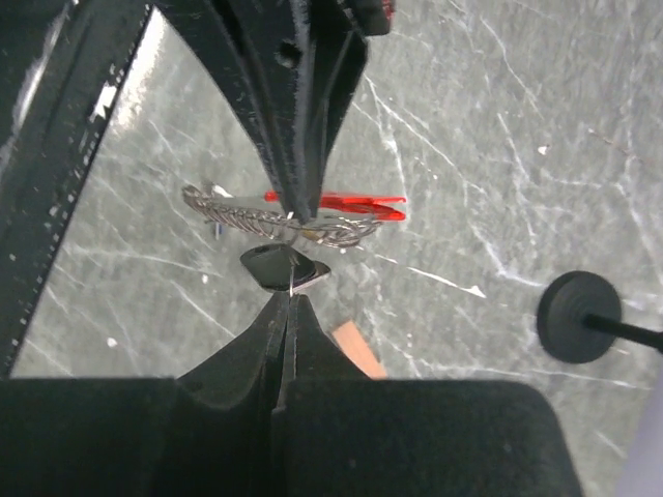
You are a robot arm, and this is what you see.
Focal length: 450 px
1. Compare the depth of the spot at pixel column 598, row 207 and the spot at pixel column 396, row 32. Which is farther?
That would be the spot at pixel column 598, row 207.
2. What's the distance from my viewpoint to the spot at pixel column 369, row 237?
It's 18.8 inches away.
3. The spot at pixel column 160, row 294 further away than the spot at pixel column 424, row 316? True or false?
False.
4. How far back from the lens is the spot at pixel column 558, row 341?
It's 21.0 inches away.
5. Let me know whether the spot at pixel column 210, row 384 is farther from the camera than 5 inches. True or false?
False.
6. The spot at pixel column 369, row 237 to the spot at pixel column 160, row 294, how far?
That's roughly 8.6 inches.
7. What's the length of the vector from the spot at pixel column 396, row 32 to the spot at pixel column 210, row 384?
Straight line: 18.6 inches.
